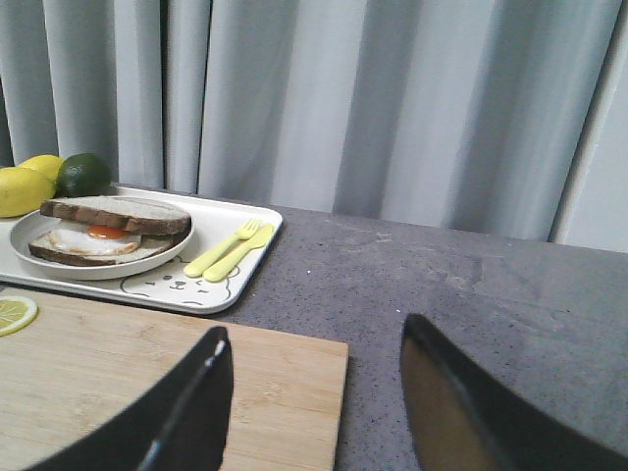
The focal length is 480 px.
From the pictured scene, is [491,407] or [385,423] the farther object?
[385,423]

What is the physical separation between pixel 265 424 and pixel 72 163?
497 mm

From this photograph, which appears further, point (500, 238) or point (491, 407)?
point (500, 238)

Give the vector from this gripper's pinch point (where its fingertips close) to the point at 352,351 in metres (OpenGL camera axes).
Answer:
(0.035, -0.085, -0.328)

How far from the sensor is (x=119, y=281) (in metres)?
0.514

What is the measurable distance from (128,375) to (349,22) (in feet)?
1.704

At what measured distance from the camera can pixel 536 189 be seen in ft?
2.328

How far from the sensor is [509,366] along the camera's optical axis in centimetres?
44.5

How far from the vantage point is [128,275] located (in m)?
0.512

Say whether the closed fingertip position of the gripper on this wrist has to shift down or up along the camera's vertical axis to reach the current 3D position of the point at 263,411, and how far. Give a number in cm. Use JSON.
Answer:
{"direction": "down", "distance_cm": 10.2}

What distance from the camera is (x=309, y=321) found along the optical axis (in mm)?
482

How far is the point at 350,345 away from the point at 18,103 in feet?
2.245

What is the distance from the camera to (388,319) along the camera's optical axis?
49.9 centimetres

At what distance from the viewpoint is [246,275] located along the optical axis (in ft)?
1.740

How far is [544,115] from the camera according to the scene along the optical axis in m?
0.675

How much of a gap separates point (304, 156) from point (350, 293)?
0.967 feet

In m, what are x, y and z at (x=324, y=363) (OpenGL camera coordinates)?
(0.011, -0.115, -0.399)

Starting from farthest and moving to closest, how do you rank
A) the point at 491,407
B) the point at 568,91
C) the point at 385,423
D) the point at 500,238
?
the point at 500,238, the point at 568,91, the point at 385,423, the point at 491,407

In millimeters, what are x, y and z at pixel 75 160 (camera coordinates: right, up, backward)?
(-327, 88, -674)

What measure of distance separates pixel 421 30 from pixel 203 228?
399 millimetres

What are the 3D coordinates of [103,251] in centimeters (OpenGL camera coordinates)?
(-22.3, -2.9, -52.2)

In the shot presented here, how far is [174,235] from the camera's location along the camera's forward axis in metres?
0.570

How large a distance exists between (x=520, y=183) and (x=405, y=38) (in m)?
0.269

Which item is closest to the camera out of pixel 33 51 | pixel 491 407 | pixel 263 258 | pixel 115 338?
pixel 491 407

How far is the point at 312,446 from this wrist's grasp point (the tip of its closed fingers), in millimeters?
237

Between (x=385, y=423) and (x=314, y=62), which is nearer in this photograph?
(x=385, y=423)

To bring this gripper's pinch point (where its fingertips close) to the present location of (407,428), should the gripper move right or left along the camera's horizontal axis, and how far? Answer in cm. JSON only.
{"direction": "right", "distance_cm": 7.0}
